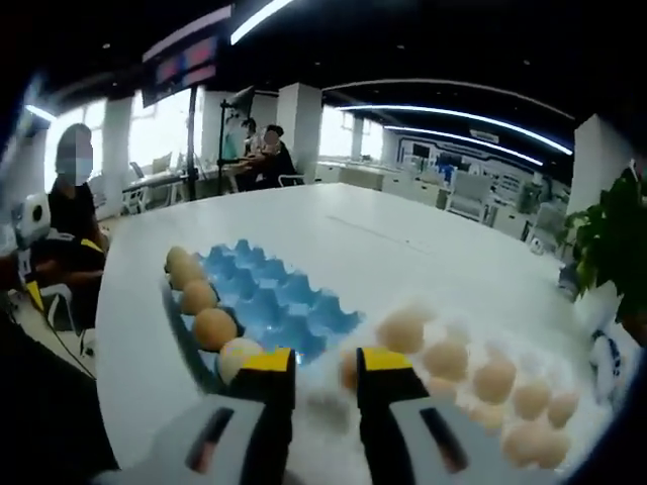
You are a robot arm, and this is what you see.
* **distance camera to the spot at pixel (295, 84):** 3371 mm
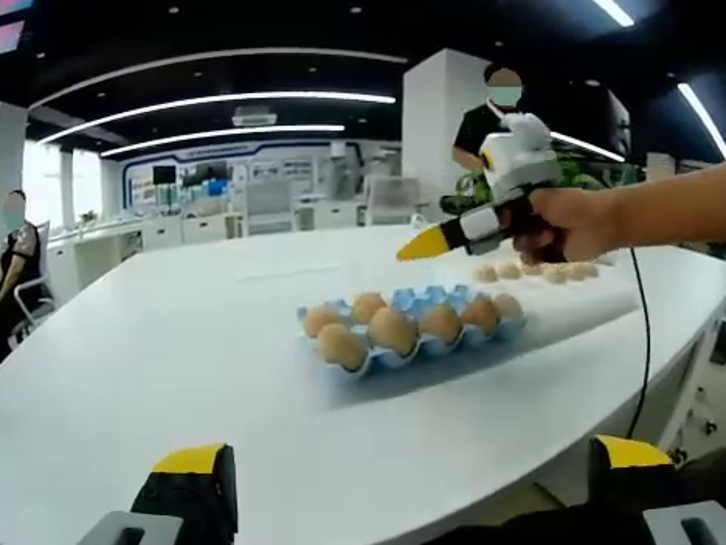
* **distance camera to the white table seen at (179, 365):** 320 mm
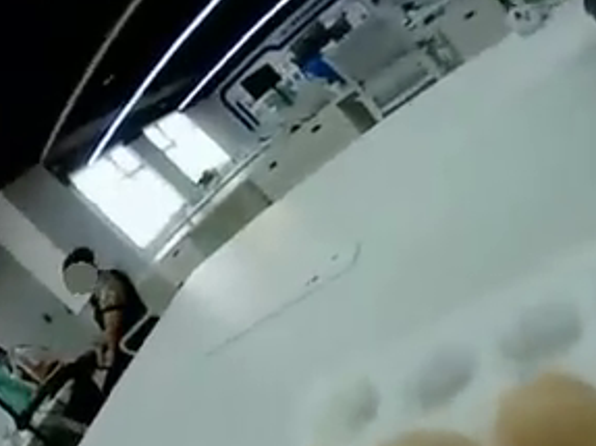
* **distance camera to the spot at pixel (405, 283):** 359 mm
